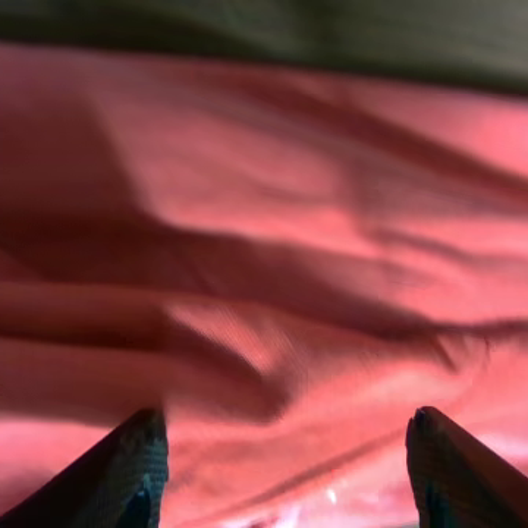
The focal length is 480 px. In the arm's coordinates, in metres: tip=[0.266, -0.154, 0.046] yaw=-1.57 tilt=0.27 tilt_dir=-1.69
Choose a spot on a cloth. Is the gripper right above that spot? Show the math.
Cloth: pixel (286, 254)
Going straight down, the gripper lands at: (253, 342)
Offset right in the image ≈ 0.014 m
Offset up in the image ≈ 0.015 m
Image right, in the arm's axes = (cos(yaw), sin(yaw)) = (cos(-1.57), sin(-1.57)) = (0.001, -1.000)
Image up, in the arm's axes = (-sin(yaw), cos(yaw)) = (1.000, 0.001)
Move = offset right × image right + offset up × image up = 0.014 × (0.001, -1.000) + 0.015 × (1.000, 0.001) = (0.015, -0.014) m
Goal = tip + move = (0.266, -0.154) + (0.015, -0.014) = (0.281, -0.168) m
Distance to move = √(0.015² + (-0.014)²) = 0.021 m
Lined up (within 0.02 m)? 0.021 ≥ 0.02, so no
